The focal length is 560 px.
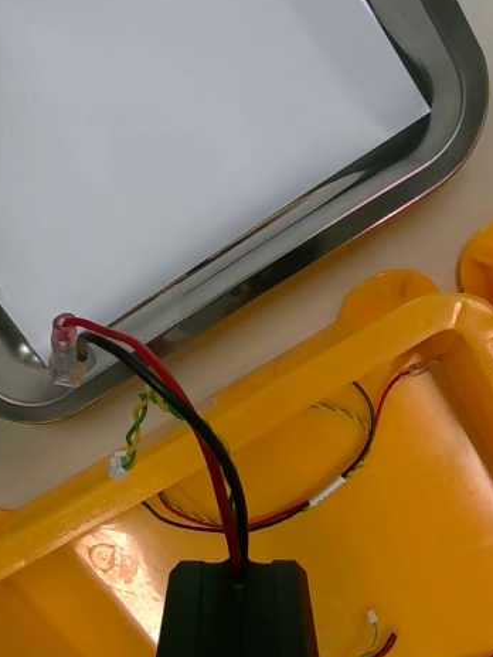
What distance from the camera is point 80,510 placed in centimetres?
22.8

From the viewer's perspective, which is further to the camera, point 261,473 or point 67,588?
point 67,588

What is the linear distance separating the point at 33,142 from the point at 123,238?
0.187 ft

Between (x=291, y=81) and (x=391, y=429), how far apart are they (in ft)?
0.58

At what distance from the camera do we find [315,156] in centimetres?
24.4

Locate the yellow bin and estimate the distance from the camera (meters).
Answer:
(336, 350), 0.208 meters

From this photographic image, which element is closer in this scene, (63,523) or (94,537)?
(63,523)

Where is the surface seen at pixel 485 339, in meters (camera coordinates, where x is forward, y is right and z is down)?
(0.206, 0.087, 0.004)

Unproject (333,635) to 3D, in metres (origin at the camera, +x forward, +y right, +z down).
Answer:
(0.335, 0.051, 0.181)

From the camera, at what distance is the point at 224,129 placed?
24.0cm

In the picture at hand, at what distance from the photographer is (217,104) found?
0.775ft

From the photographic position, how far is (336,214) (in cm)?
23.1

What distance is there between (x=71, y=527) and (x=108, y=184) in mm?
147

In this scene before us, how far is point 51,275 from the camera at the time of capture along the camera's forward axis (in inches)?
10.25

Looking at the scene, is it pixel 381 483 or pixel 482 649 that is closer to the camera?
pixel 381 483

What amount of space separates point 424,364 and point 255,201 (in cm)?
11.6

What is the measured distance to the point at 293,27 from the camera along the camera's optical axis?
227mm

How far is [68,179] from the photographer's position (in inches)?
9.67
